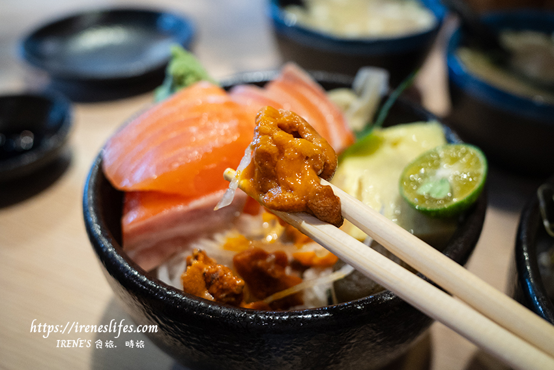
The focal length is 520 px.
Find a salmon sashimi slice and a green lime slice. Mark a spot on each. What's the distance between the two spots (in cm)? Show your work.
Salmon sashimi slice: at (180, 143), depth ≈ 18.2 cm
Green lime slice: at (444, 179), depth ≈ 17.2 cm
Gap across the image ≈ 9.0 cm
Depth gap = 18.2 - 17.2 = 1.0 cm
Distance = sqrt(gap across the image^2 + depth gap^2) = sqrt(9.0^2 + 1.0^2) = 9.1 cm
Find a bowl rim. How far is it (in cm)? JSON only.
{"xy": [249, 315], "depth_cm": 13.6}
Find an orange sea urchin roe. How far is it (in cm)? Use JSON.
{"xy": [291, 166], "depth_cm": 14.0}
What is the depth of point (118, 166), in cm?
18.1
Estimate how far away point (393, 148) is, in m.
0.211
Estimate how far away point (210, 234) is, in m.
0.182
